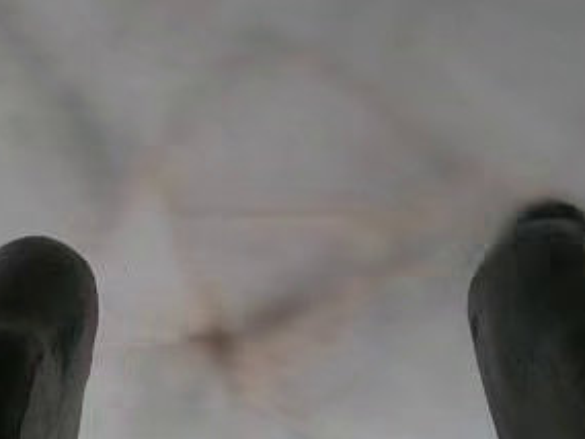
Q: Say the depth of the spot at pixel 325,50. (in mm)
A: 585 millimetres
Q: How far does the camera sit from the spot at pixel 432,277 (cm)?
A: 58.6 centimetres
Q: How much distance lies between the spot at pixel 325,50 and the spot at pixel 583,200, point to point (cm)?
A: 20.0 centimetres
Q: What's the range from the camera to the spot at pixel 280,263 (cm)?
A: 59.7 centimetres
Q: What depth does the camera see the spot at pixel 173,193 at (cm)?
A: 60.1 centimetres
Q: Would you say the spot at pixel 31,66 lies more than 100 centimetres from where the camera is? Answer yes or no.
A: No
